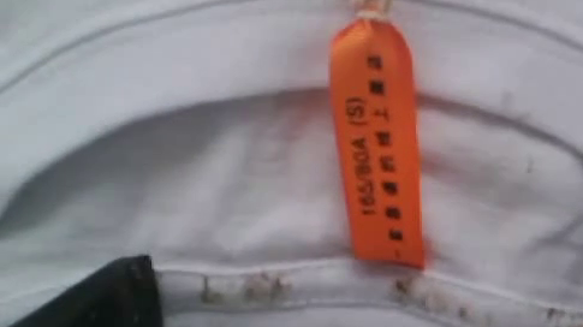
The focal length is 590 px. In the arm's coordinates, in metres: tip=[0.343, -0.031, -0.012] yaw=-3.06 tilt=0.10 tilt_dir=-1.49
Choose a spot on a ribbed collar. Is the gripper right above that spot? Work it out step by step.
Ribbed collar: pixel (396, 296)
Where the gripper would land: (388, 287)
Gap right in the image ≈ 0.002 m
Gap up in the image ≈ -0.002 m
Image right, in the arm's axes = (cos(yaw), sin(yaw)) = (cos(-3.06), sin(-3.06)) = (-0.997, -0.082)
Image up, in the arm's axes = (-sin(yaw), cos(yaw)) = (0.082, -0.997)
Move = gap right · image right + gap up · image up = 0.002 · (-0.997, -0.082) + (-0.002) · (0.082, -0.997) = (-0.002, 0.002) m
Goal = tip + move = (0.343, -0.031) + (-0.002, 0.002) = (0.341, -0.029) m
Distance to move = √((-0.002)² + 0.002²) = 0.003 m
Lined up (within 0.02 m)? 0.003 < 0.02, so yes
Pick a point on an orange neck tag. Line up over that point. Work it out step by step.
Orange neck tag: pixel (380, 143)
Where the gripper would land: (388, 287)
Gap right in the image ≈ -0.001 m
Gap up in the image ≈ 0.031 m
Image right, in the arm's axes = (cos(yaw), sin(yaw)) = (cos(-3.06), sin(-3.06)) = (-0.997, -0.082)
Image up, in the arm's axes = (-sin(yaw), cos(yaw)) = (0.082, -0.997)
Move = gap right · image right + gap up · image up = -0.001 · (-0.997, -0.082) + 0.031 · (0.082, -0.997) = (0.004, -0.031) m
Goal = tip + move = (0.343, -0.031) + (0.004, -0.031) = (0.347, -0.062) m
Distance to move = √(0.004² + (-0.031)²) = 0.031 m
Lined up already (within 0.02 m)? 0.031 ≥ 0.02, so no
